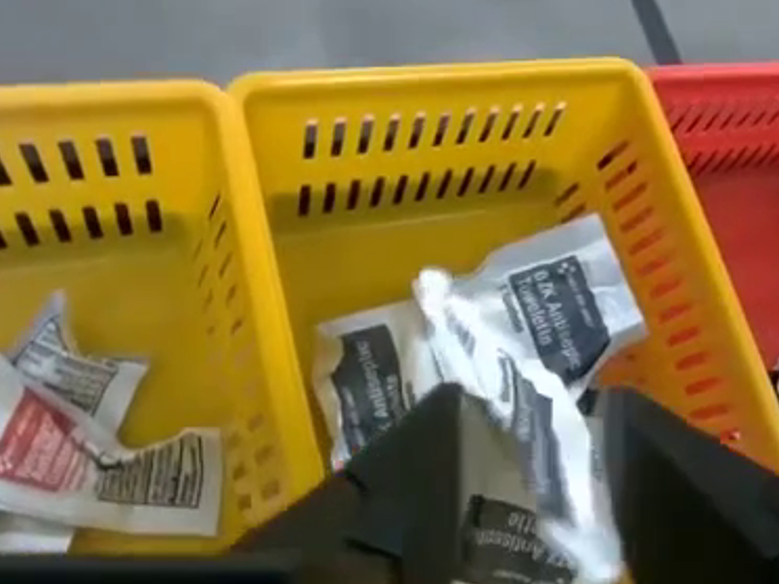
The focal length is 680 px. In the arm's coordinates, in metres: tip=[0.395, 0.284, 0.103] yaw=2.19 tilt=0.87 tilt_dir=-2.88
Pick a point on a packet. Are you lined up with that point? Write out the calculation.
Packet: pixel (30, 459)
Spot straight below the gripper: (400, 502)
Gap right in the picture: about -0.085 m
Gap up in the picture: about 0.004 m
Picture right, in the arm's axes = (cos(yaw), sin(yaw)) = (cos(2.19), sin(2.19)) = (-0.580, 0.814)
Picture up, in the arm's axes = (-sin(yaw), cos(yaw)) = (-0.814, -0.580)
Move = gap right * picture right + gap up * picture up = -0.085 * (-0.580, 0.814) + 0.004 * (-0.814, -0.580) = (0.046, -0.072) m
New position = tip + move = (0.395, 0.284) + (0.046, -0.072) = (0.441, 0.212) m
Length of the move = sqrt(0.046^2 + (-0.072)^2) = 0.085 m
Lined up (within 0.02 m)? 0.085 >= 0.02, so no
